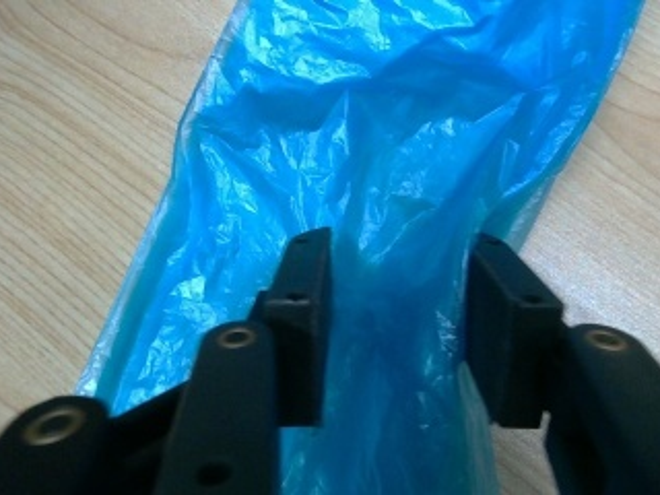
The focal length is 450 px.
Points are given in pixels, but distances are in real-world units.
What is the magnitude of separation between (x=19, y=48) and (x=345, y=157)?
0.349ft

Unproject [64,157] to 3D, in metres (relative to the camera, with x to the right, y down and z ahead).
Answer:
(-0.072, -0.024, 0.124)

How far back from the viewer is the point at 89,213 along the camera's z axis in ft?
0.39

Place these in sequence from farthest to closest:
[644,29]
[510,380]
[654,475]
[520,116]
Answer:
1. [644,29]
2. [520,116]
3. [510,380]
4. [654,475]

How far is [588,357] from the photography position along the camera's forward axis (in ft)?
0.20

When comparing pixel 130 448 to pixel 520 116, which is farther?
pixel 520 116

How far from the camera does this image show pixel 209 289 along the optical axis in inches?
3.77

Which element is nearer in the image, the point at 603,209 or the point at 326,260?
the point at 326,260

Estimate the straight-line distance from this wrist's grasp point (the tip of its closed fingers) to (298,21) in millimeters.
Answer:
67

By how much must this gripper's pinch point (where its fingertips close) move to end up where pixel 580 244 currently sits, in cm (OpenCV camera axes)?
(5.1, -0.7, 0.0)

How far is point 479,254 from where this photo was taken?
0.09 m

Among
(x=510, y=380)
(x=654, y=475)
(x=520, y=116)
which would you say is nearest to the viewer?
(x=654, y=475)

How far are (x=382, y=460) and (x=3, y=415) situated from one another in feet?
0.29

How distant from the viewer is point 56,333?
112mm

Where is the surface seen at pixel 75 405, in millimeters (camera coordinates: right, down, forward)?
(-33, 21, 59)

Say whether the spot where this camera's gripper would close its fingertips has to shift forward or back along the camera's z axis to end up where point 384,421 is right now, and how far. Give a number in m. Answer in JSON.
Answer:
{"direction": "back", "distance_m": 0.024}

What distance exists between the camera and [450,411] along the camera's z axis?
8.6 centimetres

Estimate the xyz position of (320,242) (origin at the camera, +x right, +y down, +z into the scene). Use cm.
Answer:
(-0.2, -0.1, 9.1)

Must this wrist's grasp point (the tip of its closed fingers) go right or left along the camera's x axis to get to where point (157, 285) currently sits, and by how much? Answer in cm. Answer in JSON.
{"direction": "left", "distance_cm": 5.0}

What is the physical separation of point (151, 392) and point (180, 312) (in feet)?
0.06

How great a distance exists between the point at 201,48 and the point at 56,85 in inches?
1.66

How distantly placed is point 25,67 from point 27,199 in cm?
4.1

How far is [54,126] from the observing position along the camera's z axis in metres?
0.13

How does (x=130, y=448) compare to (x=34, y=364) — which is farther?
(x=34, y=364)

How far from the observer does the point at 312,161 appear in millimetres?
102

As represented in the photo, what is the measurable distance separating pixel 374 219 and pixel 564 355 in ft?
0.15

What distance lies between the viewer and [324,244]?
0.09 metres
